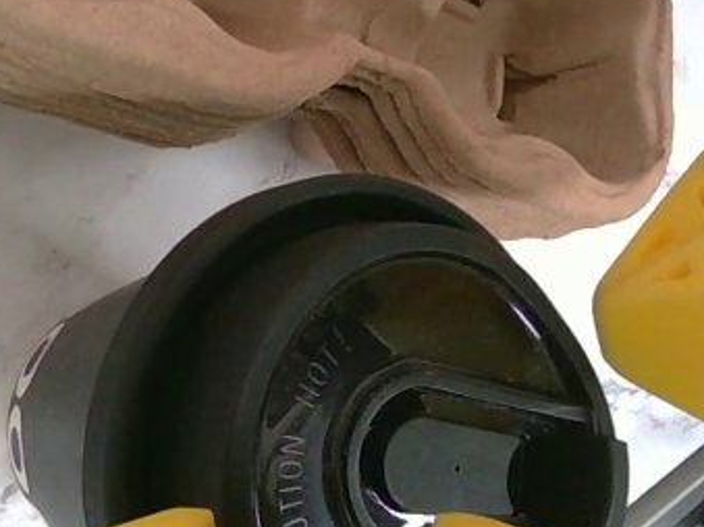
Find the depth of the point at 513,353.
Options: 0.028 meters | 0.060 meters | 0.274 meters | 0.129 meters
0.129 meters
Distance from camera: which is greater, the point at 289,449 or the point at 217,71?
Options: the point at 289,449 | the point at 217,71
the point at 217,71
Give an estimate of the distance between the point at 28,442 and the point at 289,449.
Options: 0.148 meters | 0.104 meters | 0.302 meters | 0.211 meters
0.104 meters
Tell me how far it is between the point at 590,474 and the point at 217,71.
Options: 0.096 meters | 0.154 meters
0.096 meters
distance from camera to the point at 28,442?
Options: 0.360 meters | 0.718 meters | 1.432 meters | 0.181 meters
0.181 meters
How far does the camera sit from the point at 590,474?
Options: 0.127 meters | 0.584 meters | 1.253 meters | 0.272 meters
0.127 meters
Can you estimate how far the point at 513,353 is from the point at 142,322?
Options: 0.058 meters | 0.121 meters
0.058 meters
